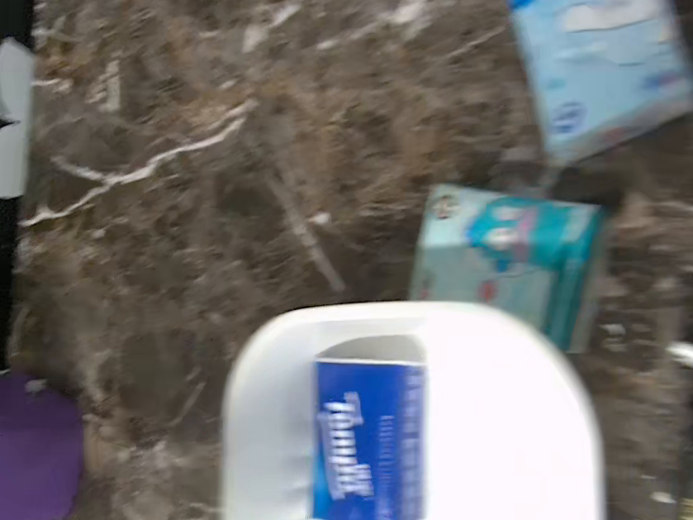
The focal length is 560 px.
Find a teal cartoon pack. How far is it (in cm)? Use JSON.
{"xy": [508, 253], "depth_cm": 22.8}
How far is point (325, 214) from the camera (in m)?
0.318
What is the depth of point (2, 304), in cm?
51.4
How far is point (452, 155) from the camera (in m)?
0.276
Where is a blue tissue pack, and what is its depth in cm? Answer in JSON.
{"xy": [595, 22], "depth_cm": 21.5}
